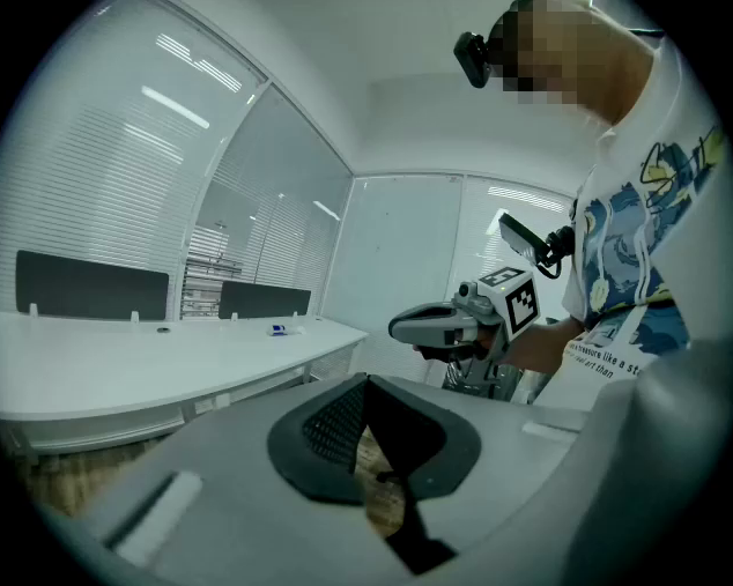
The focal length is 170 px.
Could you estimate how far the point at [454, 171] is from the camera? (Unit: m)
=> 1.27 m
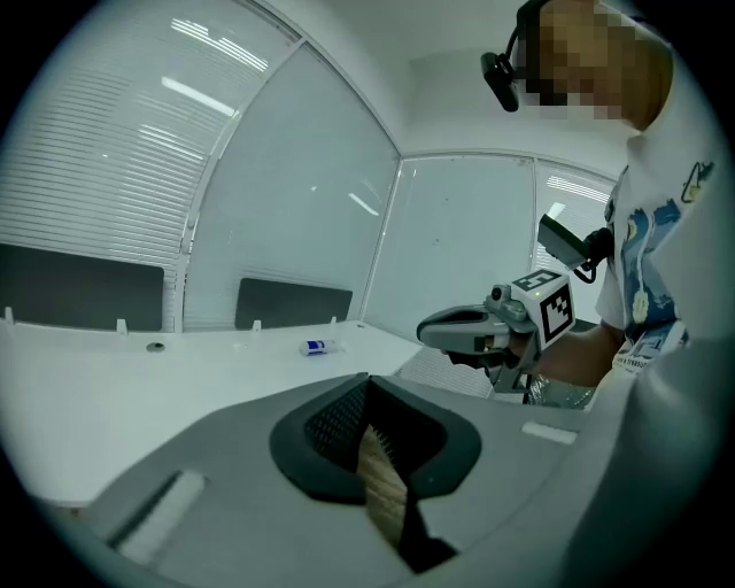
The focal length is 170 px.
Could you estimate how far the point at [502, 333] is from the camera? (Unit: m)
=> 0.17 m
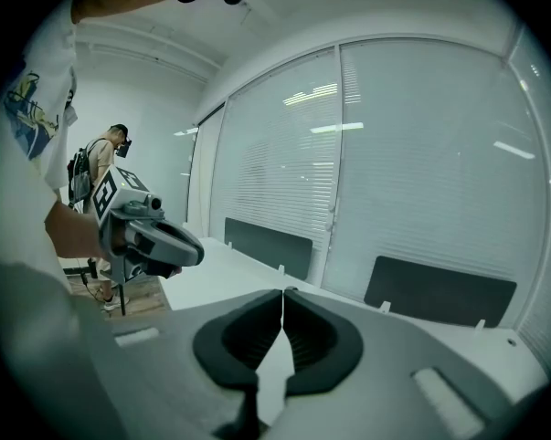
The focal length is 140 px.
Could you estimate how far the point at [205, 293] is from the camera? (Unit: m)
=> 0.52 m
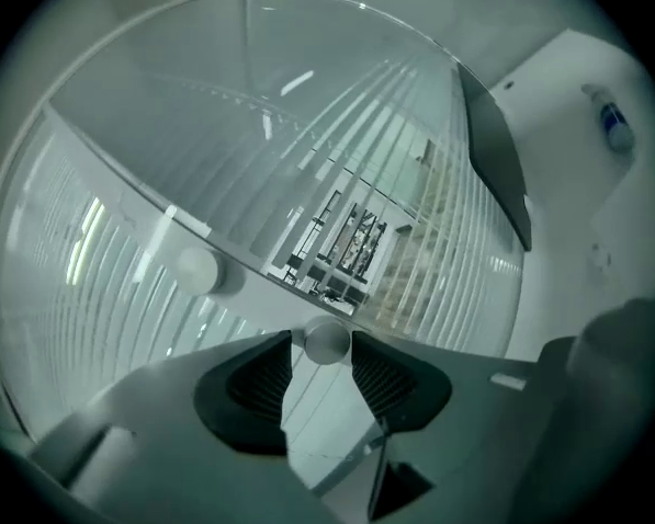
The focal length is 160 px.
Could you estimate how far the point at [207, 270] is from the camera? (Unit: m)
=> 0.08 m
